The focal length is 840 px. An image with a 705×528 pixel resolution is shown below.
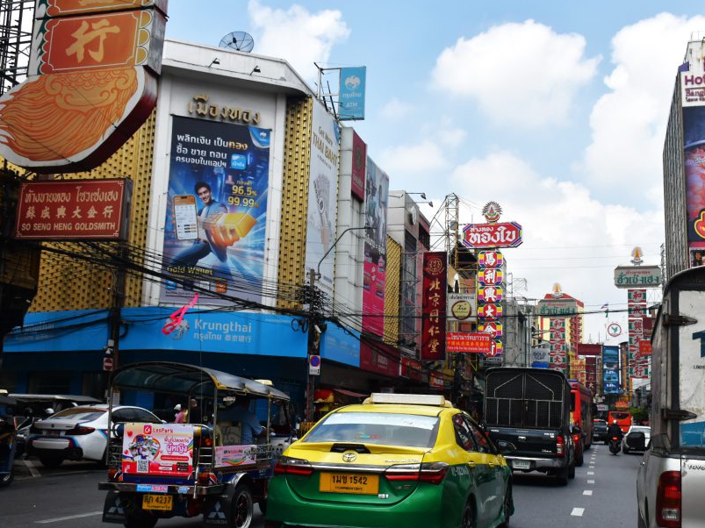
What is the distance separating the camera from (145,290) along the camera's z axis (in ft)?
112

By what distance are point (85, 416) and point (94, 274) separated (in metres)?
15.8

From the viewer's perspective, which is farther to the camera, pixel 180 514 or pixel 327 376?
pixel 327 376

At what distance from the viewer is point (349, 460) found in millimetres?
7251

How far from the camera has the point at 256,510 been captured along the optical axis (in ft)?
42.2

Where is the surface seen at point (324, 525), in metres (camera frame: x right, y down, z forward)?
(-0.24, 2.21, 7.08)

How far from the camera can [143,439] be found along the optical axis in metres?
9.66

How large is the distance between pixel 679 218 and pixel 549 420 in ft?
201

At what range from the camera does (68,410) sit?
20.2 meters

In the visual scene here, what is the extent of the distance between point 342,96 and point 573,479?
1141 inches

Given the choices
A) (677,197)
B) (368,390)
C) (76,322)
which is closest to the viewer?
(76,322)

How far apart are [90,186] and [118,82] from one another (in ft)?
8.72

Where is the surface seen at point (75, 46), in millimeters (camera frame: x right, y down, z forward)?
(-7011, -5535, 21299)

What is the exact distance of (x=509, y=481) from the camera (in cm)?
1078

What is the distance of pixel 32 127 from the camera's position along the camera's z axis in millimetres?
20723

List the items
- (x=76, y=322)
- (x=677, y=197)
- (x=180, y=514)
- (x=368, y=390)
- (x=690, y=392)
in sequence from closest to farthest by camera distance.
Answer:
(x=690, y=392) → (x=180, y=514) → (x=76, y=322) → (x=368, y=390) → (x=677, y=197)

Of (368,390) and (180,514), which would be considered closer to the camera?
(180,514)

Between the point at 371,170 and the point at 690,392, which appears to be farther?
the point at 371,170

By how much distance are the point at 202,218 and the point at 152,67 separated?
14273 mm

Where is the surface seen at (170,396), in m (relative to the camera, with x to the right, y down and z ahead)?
(-2.75, 2.01, 12.73)

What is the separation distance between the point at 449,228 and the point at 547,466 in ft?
137

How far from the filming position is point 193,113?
116 feet

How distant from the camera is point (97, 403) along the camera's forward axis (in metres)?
25.3
